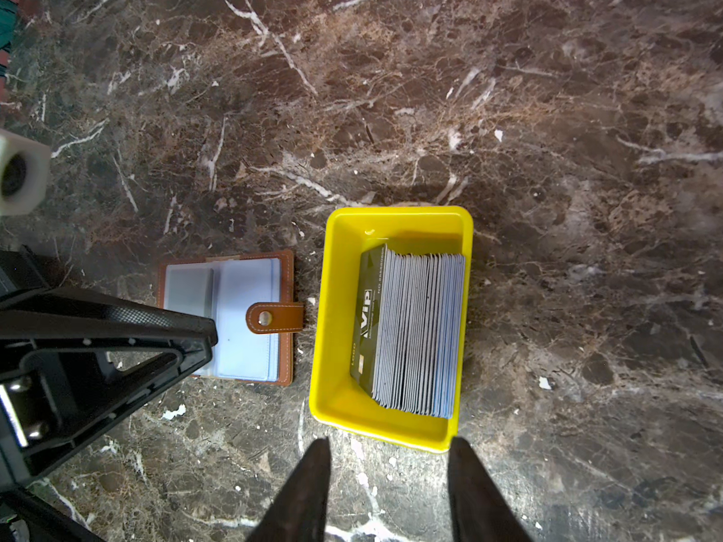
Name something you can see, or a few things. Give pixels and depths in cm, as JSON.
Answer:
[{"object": "credit cards", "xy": [415, 329], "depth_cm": 17.4}, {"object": "card holder", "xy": [241, 347], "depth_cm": 27.0}, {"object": "yellow tray", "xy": [331, 329], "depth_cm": 21.0}]

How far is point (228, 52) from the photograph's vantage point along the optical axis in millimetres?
333

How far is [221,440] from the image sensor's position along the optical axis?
0.919ft

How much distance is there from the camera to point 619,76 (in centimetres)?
18.2

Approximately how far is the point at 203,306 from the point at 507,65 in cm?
30.9

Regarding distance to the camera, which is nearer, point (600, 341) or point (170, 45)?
point (600, 341)

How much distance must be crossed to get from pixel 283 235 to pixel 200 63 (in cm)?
21.9

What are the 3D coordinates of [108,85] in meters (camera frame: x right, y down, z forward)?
(-0.315, -0.217, 0.417)

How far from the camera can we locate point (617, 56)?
184 mm

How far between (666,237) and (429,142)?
160mm

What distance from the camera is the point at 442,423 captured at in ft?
0.558

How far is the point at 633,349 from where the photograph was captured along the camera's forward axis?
0.163 m

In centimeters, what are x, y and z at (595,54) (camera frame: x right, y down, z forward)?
(15.3, -13.2, 18.9)

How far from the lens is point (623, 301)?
0.550 feet

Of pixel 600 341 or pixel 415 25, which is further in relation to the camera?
pixel 415 25

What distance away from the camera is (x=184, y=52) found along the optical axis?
362 mm

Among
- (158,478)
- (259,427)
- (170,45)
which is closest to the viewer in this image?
(259,427)

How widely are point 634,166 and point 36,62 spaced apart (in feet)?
2.465
